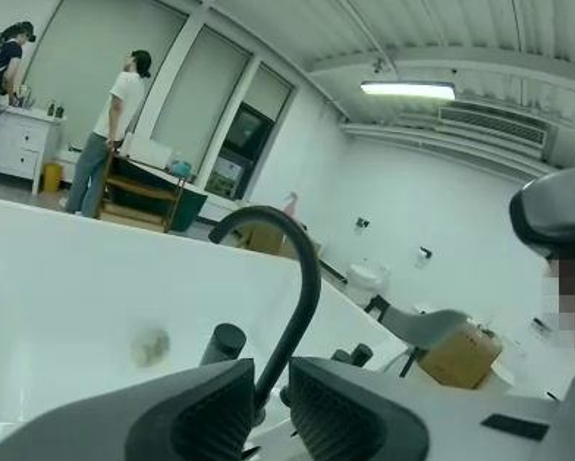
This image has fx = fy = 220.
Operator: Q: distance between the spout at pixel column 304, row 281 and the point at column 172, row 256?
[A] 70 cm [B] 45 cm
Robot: A
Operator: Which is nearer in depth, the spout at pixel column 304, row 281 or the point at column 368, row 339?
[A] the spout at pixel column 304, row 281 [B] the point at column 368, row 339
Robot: A
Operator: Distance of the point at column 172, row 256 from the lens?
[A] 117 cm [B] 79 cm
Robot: B
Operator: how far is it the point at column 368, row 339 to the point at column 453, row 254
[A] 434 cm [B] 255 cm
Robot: B
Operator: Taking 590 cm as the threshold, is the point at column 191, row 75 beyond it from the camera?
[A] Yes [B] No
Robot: B
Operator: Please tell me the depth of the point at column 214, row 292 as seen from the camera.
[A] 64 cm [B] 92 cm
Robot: B
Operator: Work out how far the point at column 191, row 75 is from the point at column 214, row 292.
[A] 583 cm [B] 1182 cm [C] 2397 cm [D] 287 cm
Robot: D
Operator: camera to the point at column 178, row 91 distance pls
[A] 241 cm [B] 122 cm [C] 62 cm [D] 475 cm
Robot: A
